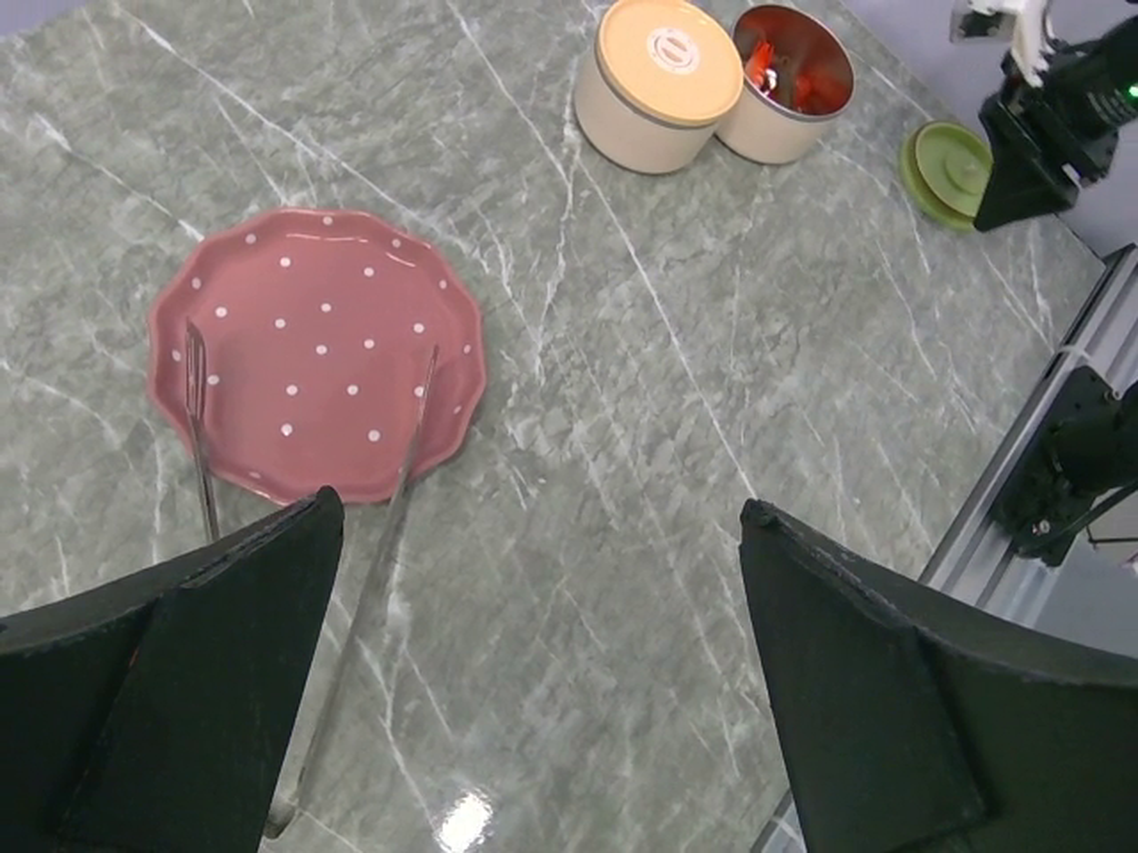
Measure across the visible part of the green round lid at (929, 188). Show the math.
Actual span ~ 9.2 cm
Edges: (903, 145), (954, 228)
Apparent span = sqrt((954 - 903)**2 + (228 - 145)**2) = 97 px
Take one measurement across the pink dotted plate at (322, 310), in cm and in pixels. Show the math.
Actual span ~ 19.2 cm
Edges: (150, 356), (482, 356)
Apparent span = 482 - 150 = 332 px
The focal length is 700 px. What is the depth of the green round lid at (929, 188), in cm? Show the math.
Distance = focal length * actual span / apparent span = 700 * 9.2 / 97 = 66.4 cm
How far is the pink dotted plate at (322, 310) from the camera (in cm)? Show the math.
Distance = focal length * actual span / apparent span = 700 * 19.2 / 332 = 40.5 cm
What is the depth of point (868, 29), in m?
0.705
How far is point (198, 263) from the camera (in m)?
0.417
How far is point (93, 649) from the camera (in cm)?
7.3
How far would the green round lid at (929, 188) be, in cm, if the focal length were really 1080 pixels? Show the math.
Distance = focal length * actual span / apparent span = 1080 * 9.2 / 97 = 102.4 cm
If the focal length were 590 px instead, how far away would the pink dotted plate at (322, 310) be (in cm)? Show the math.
Distance = focal length * actual span / apparent span = 590 * 19.2 / 332 = 34.1 cm
